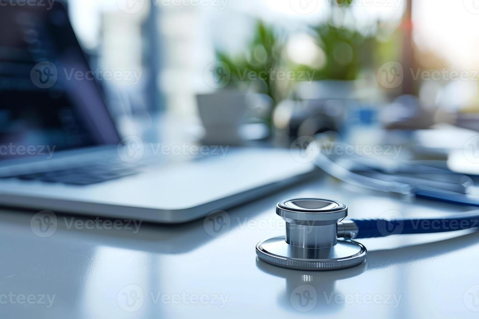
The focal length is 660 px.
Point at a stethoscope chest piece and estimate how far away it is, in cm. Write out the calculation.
Location: (312, 237)
Endpoints: (260, 241), (365, 248)
Apparent size = √((365 − 260)² + (248 − 241)²) = 105 px
Physical size ≈ 4.4 cm
Distance from the camera = focal length × physical size ÷ apparent size = 660 × 4.4 ÷ 105 = 27.7 cm
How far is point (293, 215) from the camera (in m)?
0.27
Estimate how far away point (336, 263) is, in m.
0.27
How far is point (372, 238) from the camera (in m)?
0.29
